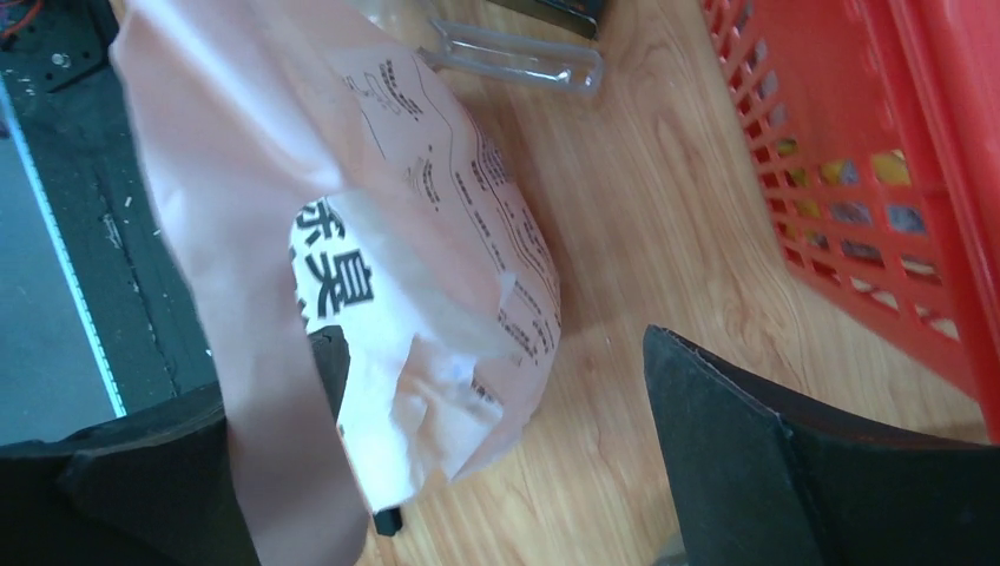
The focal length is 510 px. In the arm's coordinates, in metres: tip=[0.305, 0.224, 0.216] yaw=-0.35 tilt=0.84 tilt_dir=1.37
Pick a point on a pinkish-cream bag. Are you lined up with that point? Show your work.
Pinkish-cream bag: pixel (317, 153)
Where the gripper would land if lowered vertically: (536, 290)
Gap right in the picture ~ -0.024 m
Gap up in the picture ~ 0.048 m
Picture right, in the arm's axes = (cos(yaw), sin(yaw)) = (cos(-0.35), sin(-0.35)) = (0.939, -0.343)
Picture up, in the arm's axes = (-sin(yaw), cos(yaw)) = (0.343, 0.939)
Move = gap right * picture right + gap up * picture up = -0.024 * (0.939, -0.343) + 0.048 * (0.343, 0.939) = (-0.006, 0.053) m
Target = tip + move = (0.305, 0.224) + (-0.006, 0.053) = (0.299, 0.277) m
Distance to move = sqrt((-0.006)**2 + 0.053**2) = 0.053 m
Lined up (within 0.02 m)? 0.053 >= 0.02, so no
